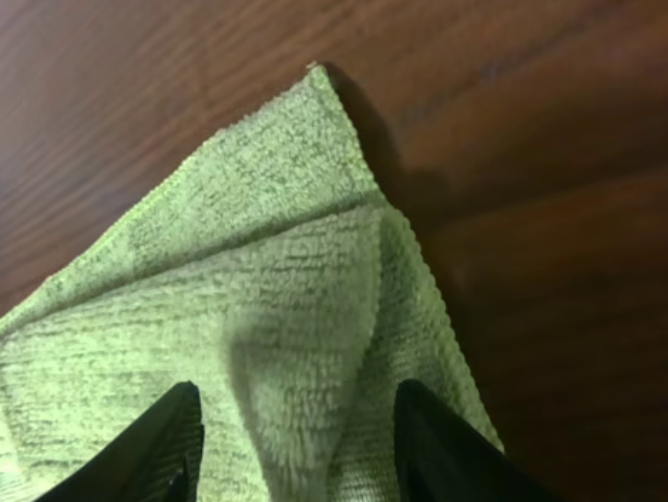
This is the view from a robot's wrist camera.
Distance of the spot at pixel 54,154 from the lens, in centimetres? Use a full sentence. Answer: The estimated depth of the spot at pixel 54,154 from the camera is 19.8 cm.
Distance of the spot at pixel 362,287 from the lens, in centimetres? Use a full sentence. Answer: The estimated depth of the spot at pixel 362,287 from the camera is 9.6 cm.
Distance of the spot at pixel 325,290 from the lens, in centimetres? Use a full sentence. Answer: The estimated depth of the spot at pixel 325,290 from the camera is 9.6 cm.
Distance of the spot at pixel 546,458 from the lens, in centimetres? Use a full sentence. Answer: The estimated depth of the spot at pixel 546,458 from the camera is 9.0 cm.
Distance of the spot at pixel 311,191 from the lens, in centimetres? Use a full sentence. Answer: The estimated depth of the spot at pixel 311,191 from the camera is 11.5 cm.
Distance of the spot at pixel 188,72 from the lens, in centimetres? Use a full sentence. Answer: The estimated depth of the spot at pixel 188,72 from the camera is 15.3 cm.
